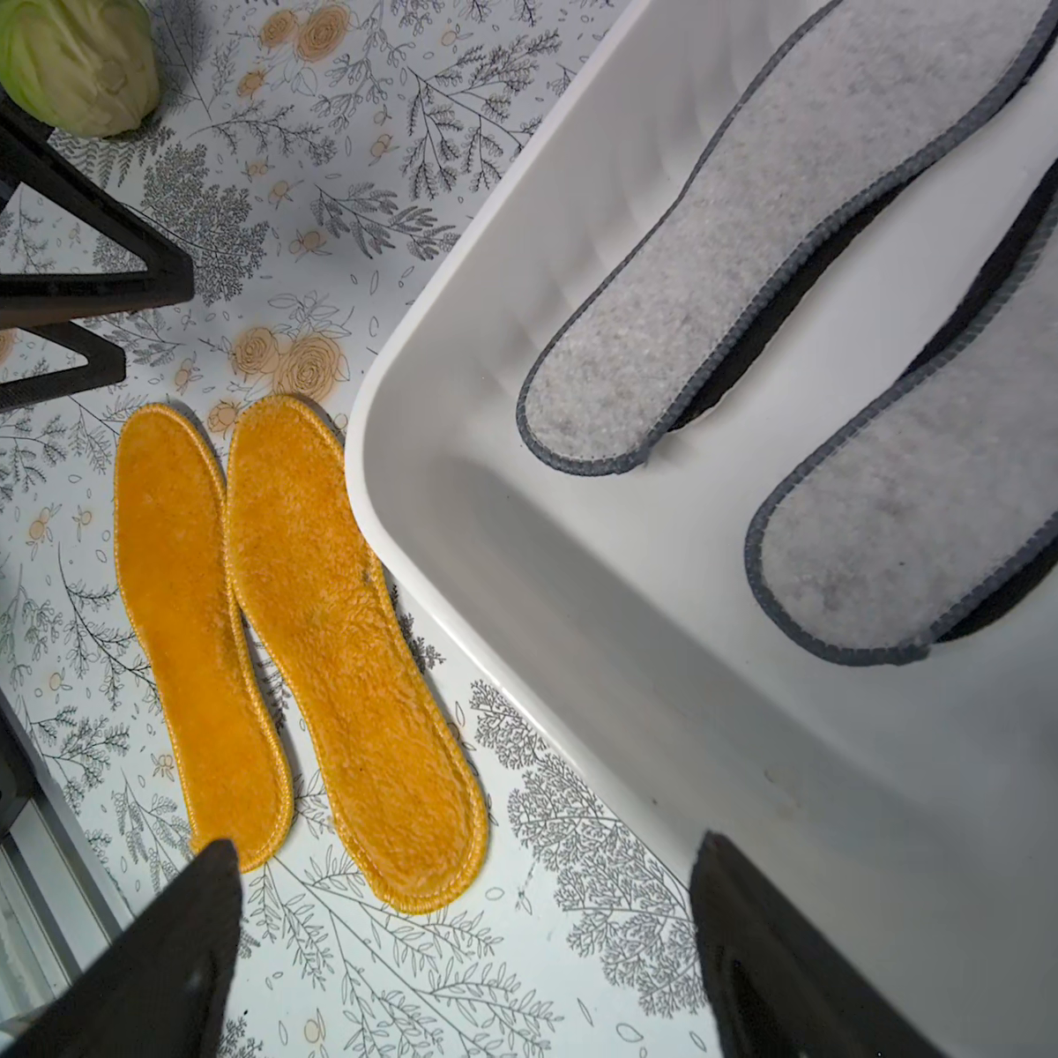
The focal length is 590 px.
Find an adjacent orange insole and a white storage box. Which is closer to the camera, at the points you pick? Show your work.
Adjacent orange insole: at (408, 806), depth: about 23.9 cm
White storage box: at (1019, 809), depth: about 17.7 cm
Depths: 17.7 < 23.9
Answer: white storage box
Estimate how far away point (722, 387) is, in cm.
21.6
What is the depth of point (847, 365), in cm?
21.9
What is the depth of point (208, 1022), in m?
0.085
